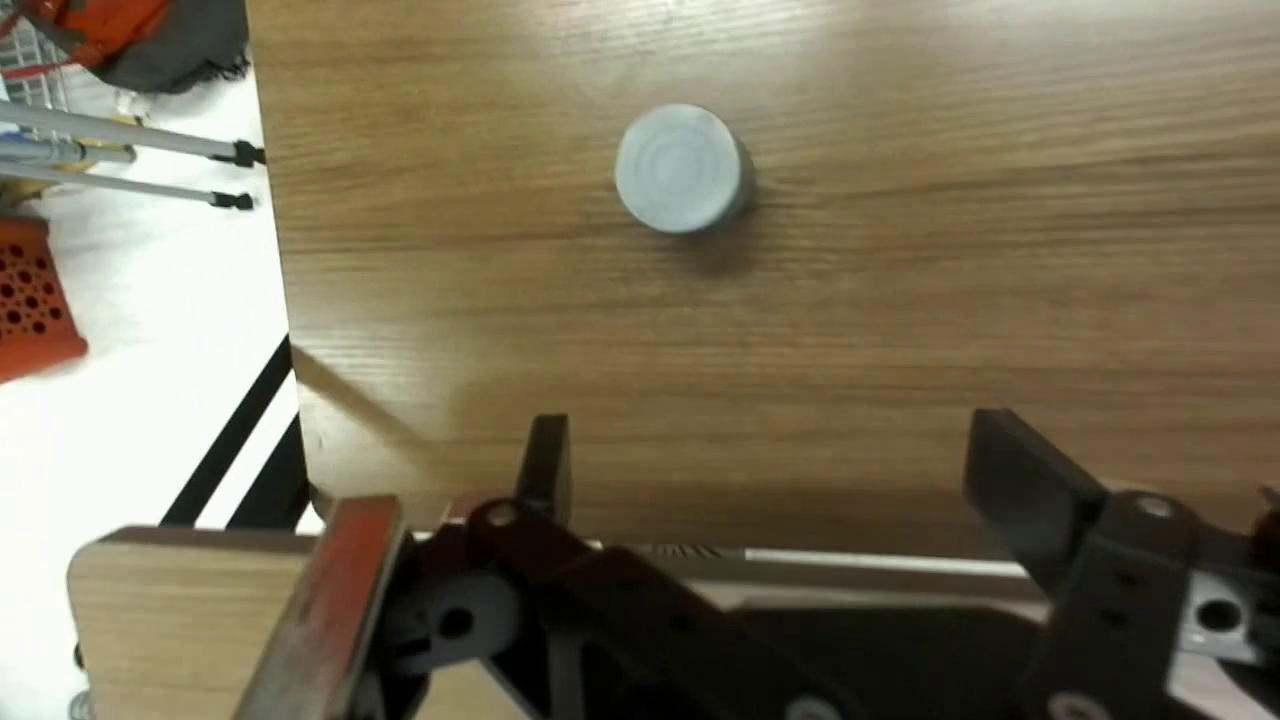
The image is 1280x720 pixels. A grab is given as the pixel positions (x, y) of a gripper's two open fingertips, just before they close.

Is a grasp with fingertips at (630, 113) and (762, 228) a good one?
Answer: Yes

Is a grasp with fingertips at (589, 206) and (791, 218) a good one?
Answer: Yes

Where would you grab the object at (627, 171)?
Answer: [[673, 260], [714, 83]]

